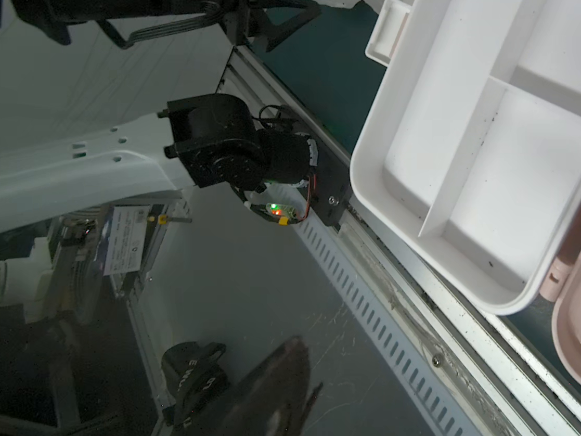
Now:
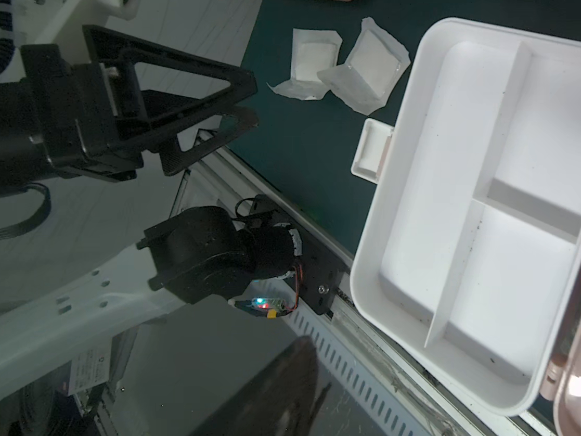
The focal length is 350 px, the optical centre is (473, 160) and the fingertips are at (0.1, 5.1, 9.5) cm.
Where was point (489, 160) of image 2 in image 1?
[512, 41]
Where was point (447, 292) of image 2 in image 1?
[448, 186]
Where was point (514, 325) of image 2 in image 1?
[518, 227]
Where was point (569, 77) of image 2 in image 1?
out of view
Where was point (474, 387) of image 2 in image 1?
[466, 283]
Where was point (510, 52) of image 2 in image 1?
out of view
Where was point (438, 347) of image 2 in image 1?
[433, 242]
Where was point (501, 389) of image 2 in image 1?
[496, 291]
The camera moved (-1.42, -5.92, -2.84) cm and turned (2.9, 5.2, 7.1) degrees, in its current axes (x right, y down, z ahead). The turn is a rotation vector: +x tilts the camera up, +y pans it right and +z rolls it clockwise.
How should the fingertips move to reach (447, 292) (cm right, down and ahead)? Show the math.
Same point in image 1: (448, 186)
Lens distortion: small, but non-square pixels can throw off triangulation
Depth by eye ≈ 24.9 cm
Right of the camera ≈ -1.8 cm
Down from the camera ≈ 8.8 cm
Offset = (right, down, depth) - fingertips = (-1.8, 8.8, 24.9) - (0.1, 5.1, 9.5) = (-1.9, 3.7, 15.4) cm
Between the fingers? no
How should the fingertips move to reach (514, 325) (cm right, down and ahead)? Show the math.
Same point in image 1: (518, 227)
Lens distortion: small, but non-square pixels can throw off triangulation
Depth by eye ≈ 23.9 cm
Right of the camera ≈ 2.8 cm
Down from the camera ≈ 10.5 cm
Offset = (right, down, depth) - fingertips = (2.8, 10.5, 23.9) - (0.1, 5.1, 9.5) = (2.7, 5.4, 14.4) cm
Between the fingers? no
